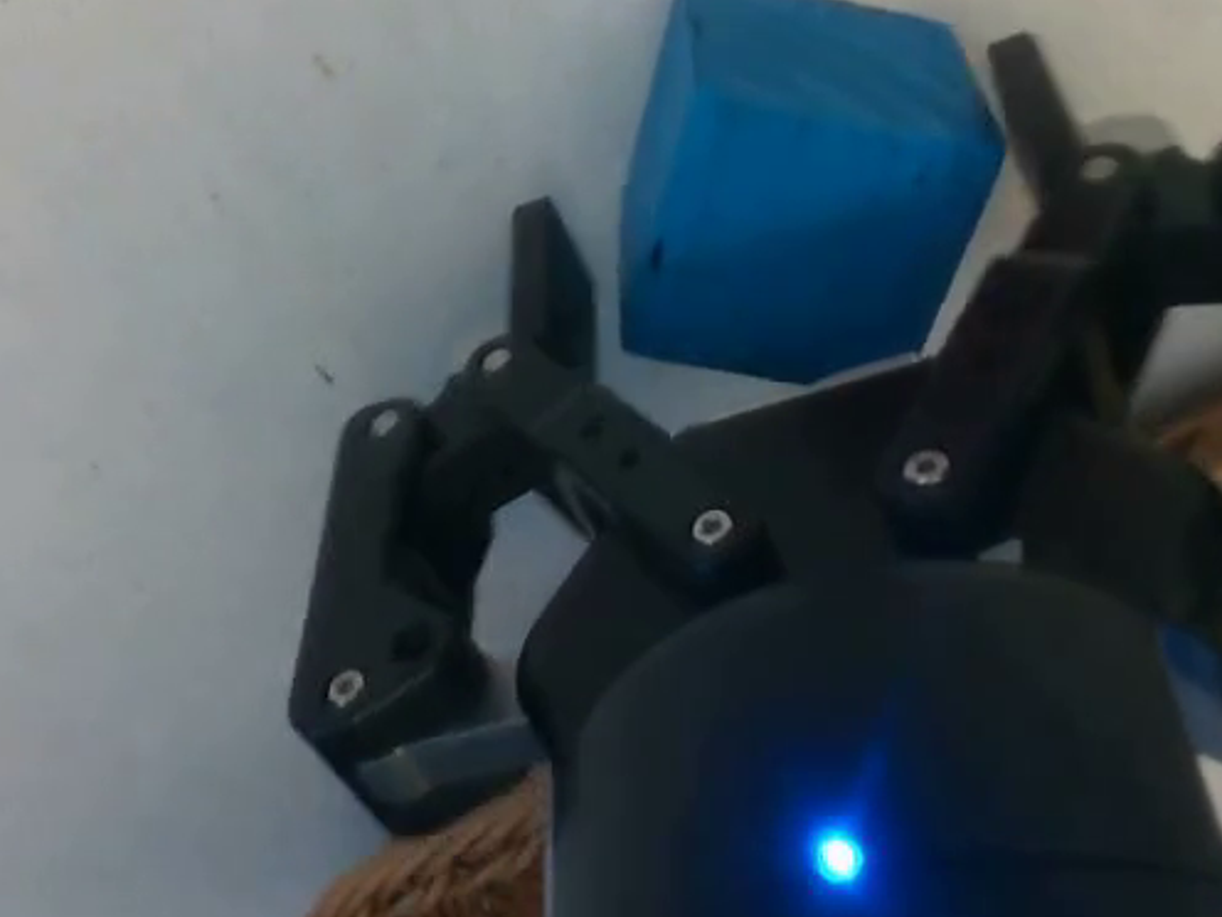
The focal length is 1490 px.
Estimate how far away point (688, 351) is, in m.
0.247
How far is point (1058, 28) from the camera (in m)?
0.266
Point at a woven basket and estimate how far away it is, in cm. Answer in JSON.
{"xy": [469, 878], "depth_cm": 30.7}
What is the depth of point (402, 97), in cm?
27.4
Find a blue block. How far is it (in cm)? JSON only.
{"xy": [821, 146], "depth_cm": 22.4}
